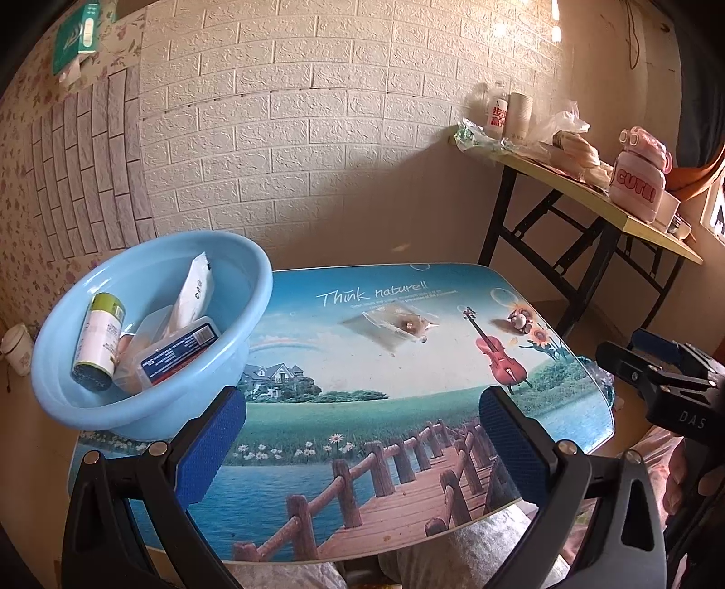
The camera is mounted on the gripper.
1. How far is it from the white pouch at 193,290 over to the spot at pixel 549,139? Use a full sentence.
The straight-line distance between the white pouch at 193,290 and the spot at pixel 549,139 is 87.5 centimeters.
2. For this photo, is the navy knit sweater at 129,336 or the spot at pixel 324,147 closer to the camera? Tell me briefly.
I don't see a navy knit sweater.
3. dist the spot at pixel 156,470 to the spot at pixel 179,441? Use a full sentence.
The vector from the spot at pixel 156,470 to the spot at pixel 179,441 has a length of 1.5 centimeters.
